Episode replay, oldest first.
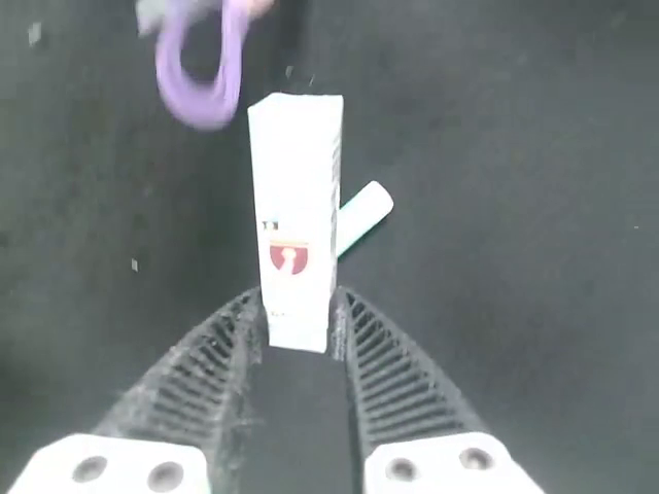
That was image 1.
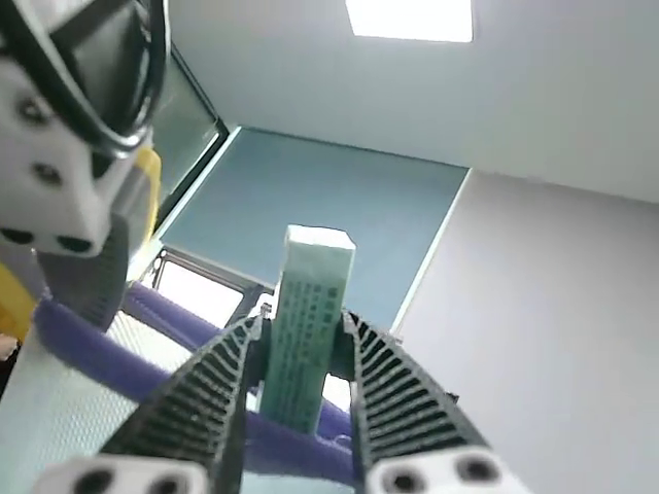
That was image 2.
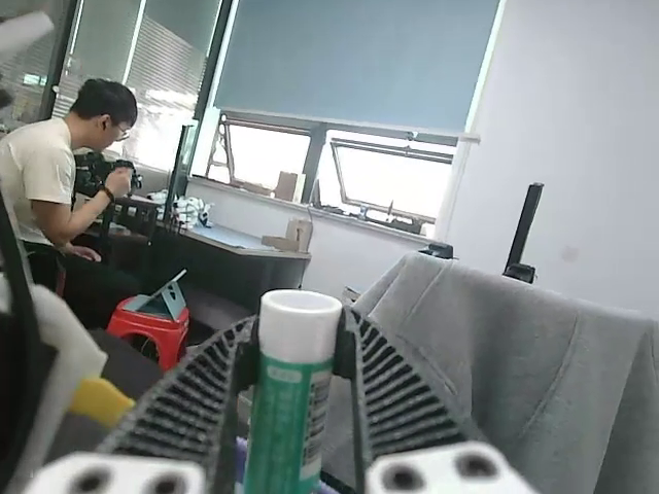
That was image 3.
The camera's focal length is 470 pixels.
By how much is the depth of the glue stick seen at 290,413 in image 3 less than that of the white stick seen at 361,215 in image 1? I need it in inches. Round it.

6

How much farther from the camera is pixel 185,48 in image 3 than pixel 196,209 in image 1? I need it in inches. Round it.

126

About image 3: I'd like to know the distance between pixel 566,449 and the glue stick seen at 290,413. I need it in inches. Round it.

21

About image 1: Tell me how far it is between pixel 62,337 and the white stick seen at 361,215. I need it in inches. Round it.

7

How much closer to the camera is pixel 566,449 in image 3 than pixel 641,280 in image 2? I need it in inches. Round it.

20

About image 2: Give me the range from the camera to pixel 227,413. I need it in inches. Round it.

4

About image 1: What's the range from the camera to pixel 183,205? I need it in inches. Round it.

11

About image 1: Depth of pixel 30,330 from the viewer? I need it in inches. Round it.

11

